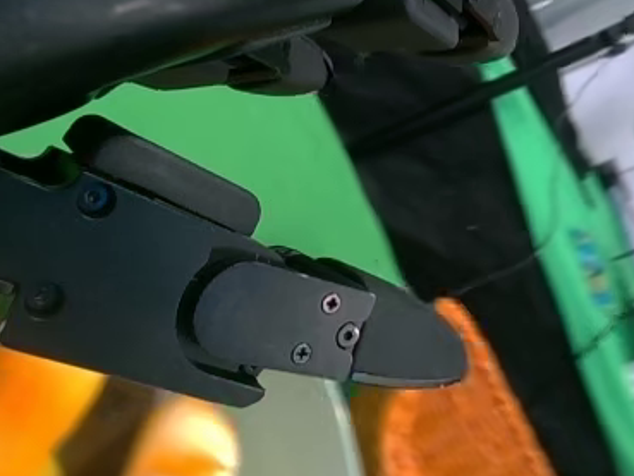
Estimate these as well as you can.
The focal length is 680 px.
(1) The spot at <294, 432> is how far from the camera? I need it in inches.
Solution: 11.6 in
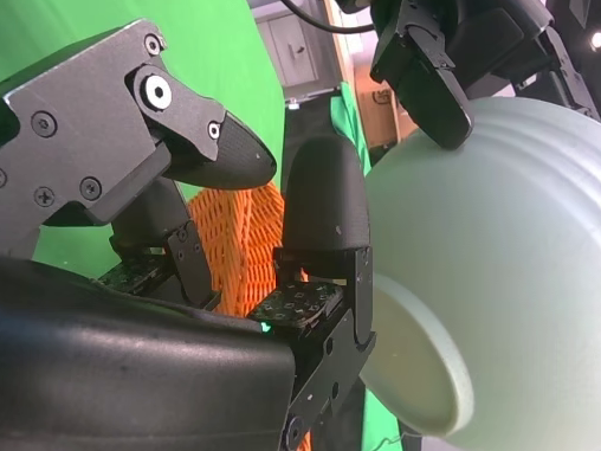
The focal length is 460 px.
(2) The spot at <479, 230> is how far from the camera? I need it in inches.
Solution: 7.8 in
